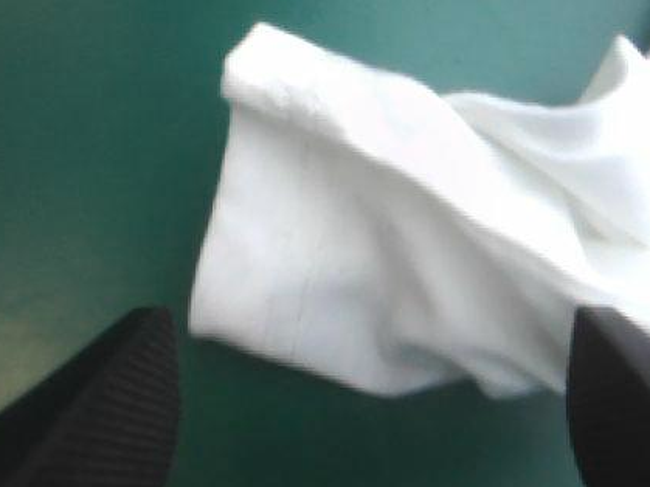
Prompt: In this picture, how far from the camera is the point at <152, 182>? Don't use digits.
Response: Eighteen centimetres

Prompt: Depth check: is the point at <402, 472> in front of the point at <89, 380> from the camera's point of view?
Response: No

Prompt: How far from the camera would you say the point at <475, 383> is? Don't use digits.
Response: Eighteen centimetres

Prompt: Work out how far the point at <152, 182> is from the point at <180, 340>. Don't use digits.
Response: Four centimetres

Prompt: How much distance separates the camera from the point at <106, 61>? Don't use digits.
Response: Nineteen centimetres

